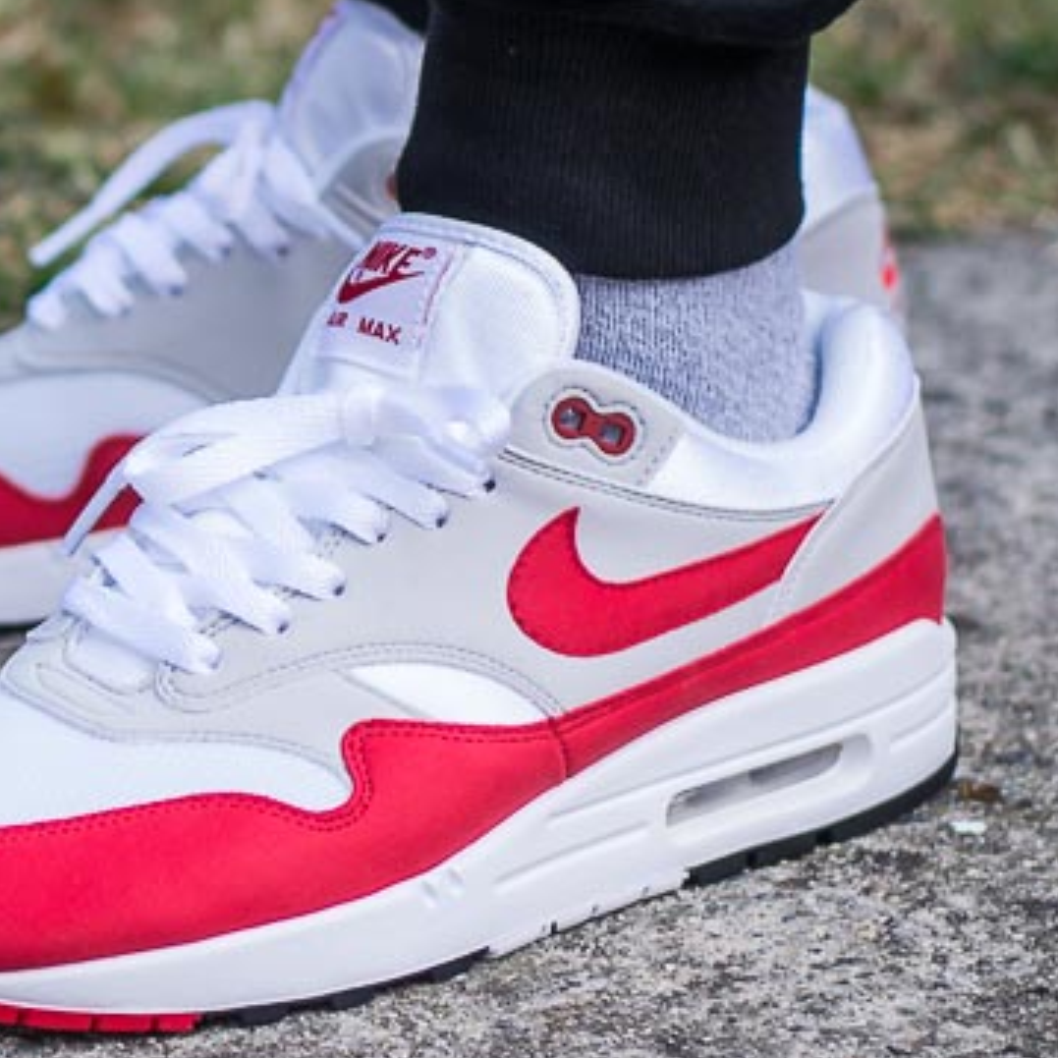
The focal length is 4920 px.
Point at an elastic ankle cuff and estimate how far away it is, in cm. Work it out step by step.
Pixel: (608, 142)
Edges: (419, 110), (797, 178)
Size in the image = √((797 - 419)² + (178 - 110)²) = 384 px
Actual size ≈ 8.8 cm
Depth = focal length × actual size / size in the image = 4920 × 8.8 / 384 = 112.8 cm
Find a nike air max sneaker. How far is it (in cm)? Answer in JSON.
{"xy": [134, 346], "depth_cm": 130.7}
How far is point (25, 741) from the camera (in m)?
1.097
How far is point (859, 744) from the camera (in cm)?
116.1
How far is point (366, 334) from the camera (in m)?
1.121
